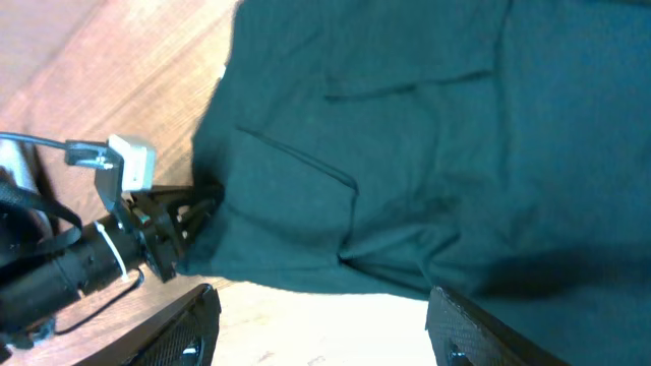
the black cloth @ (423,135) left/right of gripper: right
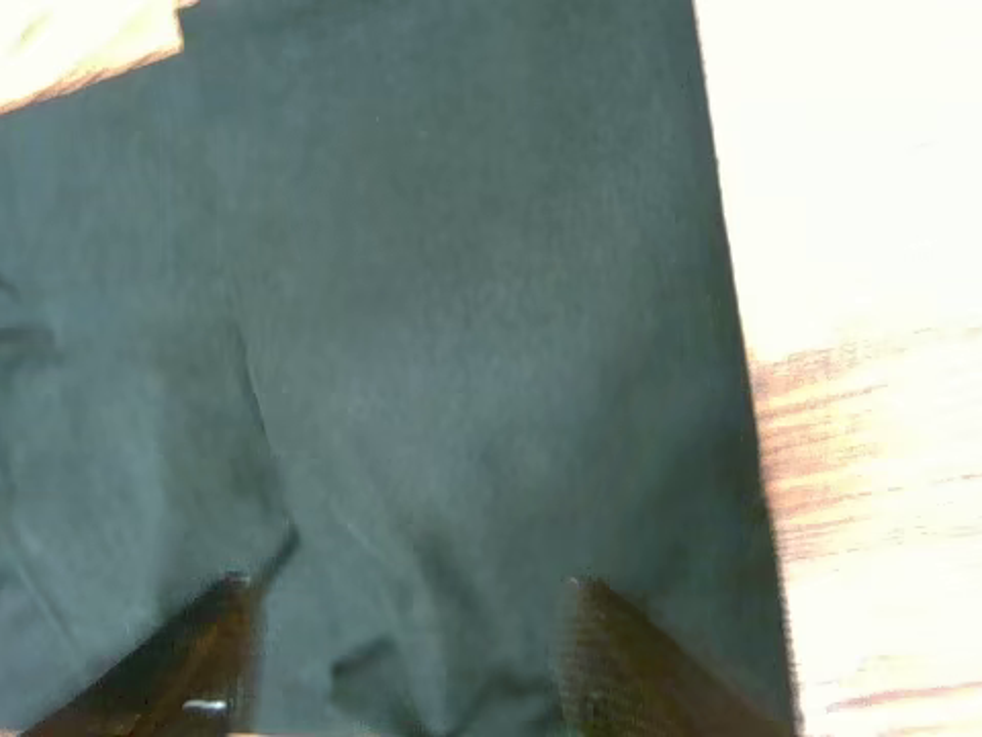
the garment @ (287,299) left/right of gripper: left
